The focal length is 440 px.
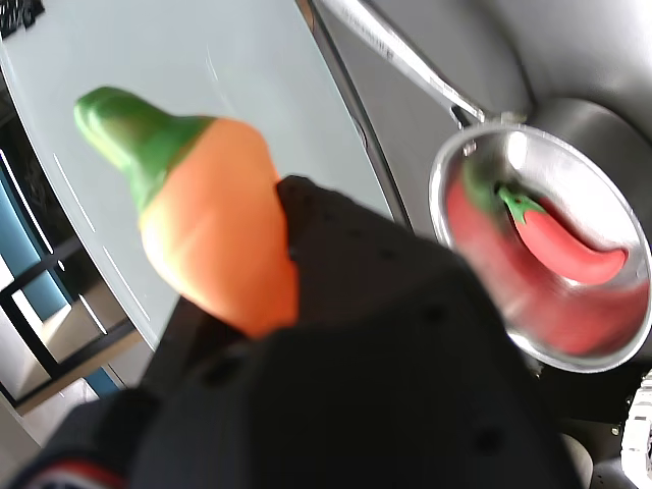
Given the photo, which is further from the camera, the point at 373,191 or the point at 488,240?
the point at 373,191

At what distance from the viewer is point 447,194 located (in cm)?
35.1

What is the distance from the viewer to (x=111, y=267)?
1.911 feet

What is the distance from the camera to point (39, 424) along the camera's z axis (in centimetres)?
281.3

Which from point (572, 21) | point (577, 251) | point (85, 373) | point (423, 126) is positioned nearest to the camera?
point (572, 21)

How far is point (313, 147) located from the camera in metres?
0.58

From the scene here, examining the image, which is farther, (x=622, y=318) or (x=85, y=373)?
(x=85, y=373)

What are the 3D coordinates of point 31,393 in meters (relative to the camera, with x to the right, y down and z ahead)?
(-2.383, 1.229, 2.830)

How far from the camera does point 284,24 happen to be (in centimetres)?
51.8

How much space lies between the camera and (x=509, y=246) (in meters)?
0.39

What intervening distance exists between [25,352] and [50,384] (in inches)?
14.33

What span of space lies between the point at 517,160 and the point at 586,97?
108 millimetres

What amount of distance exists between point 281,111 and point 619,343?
47.7 cm

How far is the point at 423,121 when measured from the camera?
0.45 metres

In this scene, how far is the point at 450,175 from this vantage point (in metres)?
0.34

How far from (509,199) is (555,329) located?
12.7 centimetres

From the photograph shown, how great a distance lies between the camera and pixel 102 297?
3290mm

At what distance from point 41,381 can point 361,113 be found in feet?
11.68

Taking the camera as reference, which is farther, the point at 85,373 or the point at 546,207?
the point at 85,373

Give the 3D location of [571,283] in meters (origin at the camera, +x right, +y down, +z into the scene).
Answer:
(0.244, 0.035, 0.360)

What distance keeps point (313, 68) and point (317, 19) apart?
0.07 metres

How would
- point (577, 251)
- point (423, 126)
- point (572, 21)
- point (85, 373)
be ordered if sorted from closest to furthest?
point (572, 21) < point (577, 251) < point (423, 126) < point (85, 373)

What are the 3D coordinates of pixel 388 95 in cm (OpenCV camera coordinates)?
(8.4, -17.5, 47.8)
